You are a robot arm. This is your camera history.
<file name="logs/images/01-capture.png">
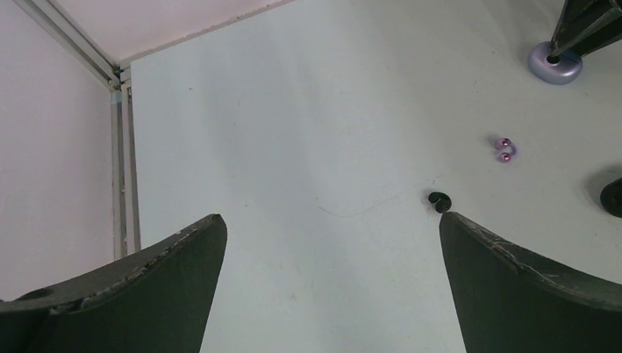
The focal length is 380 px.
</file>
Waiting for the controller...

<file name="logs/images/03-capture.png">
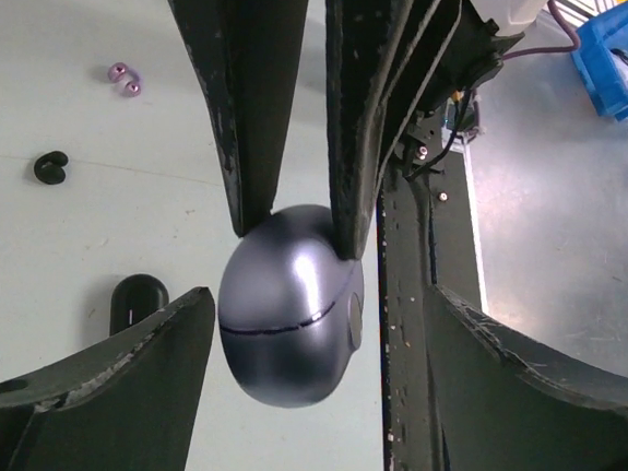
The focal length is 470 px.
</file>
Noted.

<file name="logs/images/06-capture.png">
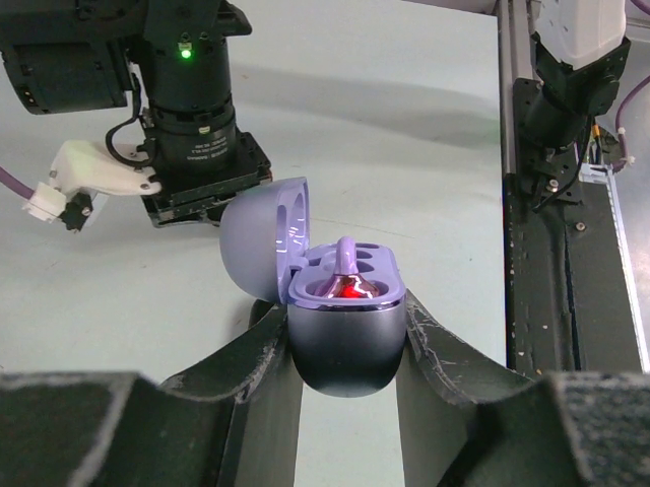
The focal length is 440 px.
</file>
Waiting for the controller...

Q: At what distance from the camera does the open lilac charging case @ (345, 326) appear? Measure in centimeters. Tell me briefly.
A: Maybe 9.1 cm.
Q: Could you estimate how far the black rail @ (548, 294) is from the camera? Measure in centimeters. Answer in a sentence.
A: It's roughly 41.2 cm from the lens.
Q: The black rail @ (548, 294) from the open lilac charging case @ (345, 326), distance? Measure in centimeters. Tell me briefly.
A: Approximately 38.8 cm.
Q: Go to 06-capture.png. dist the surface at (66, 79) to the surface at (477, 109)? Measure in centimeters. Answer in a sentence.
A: It's about 45.9 cm.
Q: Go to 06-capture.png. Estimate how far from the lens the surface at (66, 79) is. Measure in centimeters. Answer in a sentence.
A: That's 26.1 cm.
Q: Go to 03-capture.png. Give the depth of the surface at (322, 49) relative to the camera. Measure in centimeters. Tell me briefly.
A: Somewhere near 52.7 cm.
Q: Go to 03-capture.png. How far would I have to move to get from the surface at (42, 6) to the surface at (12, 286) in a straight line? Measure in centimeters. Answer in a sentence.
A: It's about 24.6 cm.
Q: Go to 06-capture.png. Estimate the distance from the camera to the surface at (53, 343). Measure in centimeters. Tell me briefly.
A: Maybe 38.4 cm.
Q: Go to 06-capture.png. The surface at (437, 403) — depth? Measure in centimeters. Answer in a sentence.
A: Its depth is about 3.2 cm.
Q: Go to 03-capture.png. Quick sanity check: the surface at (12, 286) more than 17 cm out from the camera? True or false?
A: true
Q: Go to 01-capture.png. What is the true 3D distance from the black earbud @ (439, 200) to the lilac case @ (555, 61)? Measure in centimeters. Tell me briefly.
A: 23.9 cm
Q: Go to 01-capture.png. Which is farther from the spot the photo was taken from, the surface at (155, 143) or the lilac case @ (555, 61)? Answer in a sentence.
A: I'd go with the surface at (155, 143).
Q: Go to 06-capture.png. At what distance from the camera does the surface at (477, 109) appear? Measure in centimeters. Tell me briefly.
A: Approximately 55.2 cm.
